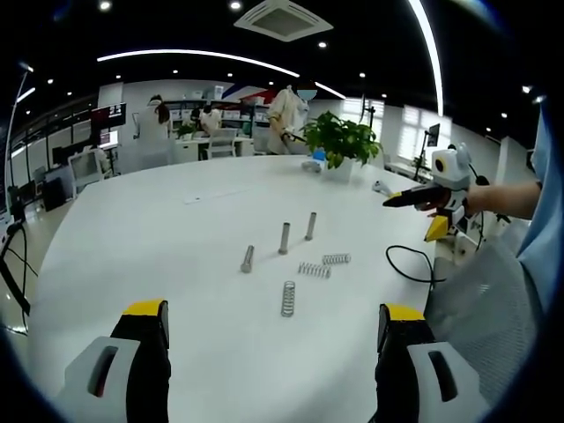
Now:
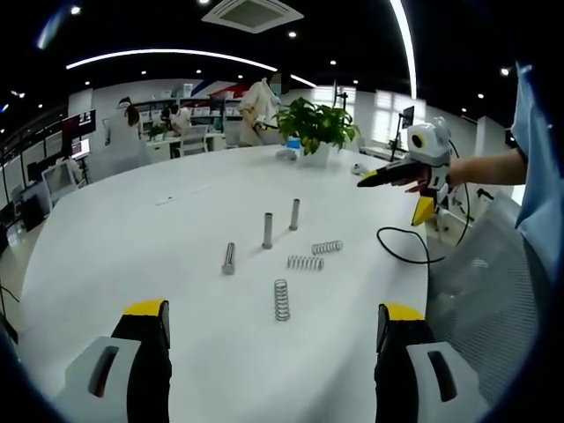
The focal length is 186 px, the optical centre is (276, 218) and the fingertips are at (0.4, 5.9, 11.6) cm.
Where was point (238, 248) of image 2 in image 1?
[257, 251]
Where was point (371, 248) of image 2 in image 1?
[378, 264]
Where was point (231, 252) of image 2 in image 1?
[250, 254]
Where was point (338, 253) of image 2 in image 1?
[346, 265]
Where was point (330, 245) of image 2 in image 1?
[339, 257]
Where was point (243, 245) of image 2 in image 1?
[261, 249]
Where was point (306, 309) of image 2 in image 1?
[311, 312]
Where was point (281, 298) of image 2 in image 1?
[288, 297]
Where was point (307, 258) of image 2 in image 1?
[317, 266]
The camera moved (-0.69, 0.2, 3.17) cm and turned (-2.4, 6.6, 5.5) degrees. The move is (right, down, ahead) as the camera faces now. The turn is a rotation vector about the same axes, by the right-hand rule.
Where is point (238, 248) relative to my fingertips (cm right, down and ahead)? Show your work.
Same point in image 1: (257, 251)
Lens distortion: small
With the camera's turn undone = (257, 251) rotated by (2.4, -6.6, -5.5) degrees = (238, 246)
Disparity in y = 246 - 248 = -2 px, too small to triangulate
Estimated depth: about 28.6 cm
Right of the camera: about -6.0 cm
Down from the camera: about 4.7 cm
Offset = (right, down, depth) - fingertips = (-6.0, 4.7, 28.6) - (0.4, 5.9, 11.6) = (-6.4, -1.2, 17.0) cm
Would closing now pinch that exact spot? no
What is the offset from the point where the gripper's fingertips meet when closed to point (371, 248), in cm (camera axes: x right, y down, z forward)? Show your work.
Same point in image 1: (378, 264)
Lens distortion: too large to triangulate
Estimated depth: about 30.3 cm
Right of the camera: about 17.1 cm
Down from the camera: about 5.4 cm
Offset = (right, down, depth) - fingertips = (17.1, 5.4, 30.3) - (0.4, 5.9, 11.6) = (16.7, -0.5, 18.7) cm
Would closing now pinch that exact spot? no
